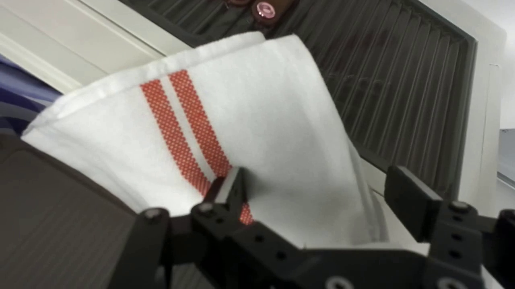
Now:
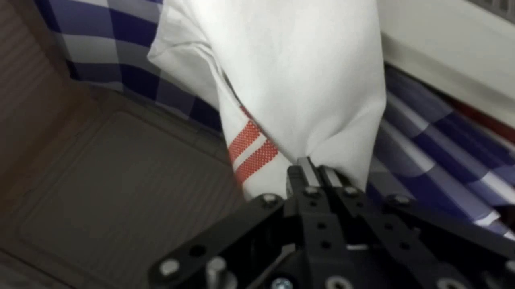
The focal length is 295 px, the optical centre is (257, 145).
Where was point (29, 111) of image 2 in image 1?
out of view
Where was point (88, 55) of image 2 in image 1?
out of view
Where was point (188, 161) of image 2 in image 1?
[90, 207]
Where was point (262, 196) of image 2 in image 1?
on the gripper
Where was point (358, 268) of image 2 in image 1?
on the gripper
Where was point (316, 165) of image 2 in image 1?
moved
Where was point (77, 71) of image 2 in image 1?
out of view
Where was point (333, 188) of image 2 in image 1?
on the gripper
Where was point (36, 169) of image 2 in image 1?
out of view
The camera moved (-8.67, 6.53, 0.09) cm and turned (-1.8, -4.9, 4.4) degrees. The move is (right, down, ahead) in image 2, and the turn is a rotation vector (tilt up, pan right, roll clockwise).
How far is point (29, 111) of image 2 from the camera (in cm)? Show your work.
Same point in image 1: out of view, so can't triangulate
Depth ≈ 32.4 cm
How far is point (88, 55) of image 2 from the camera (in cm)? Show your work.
Same point in image 1: out of view, so can't triangulate
Depth ≈ 29.6 cm
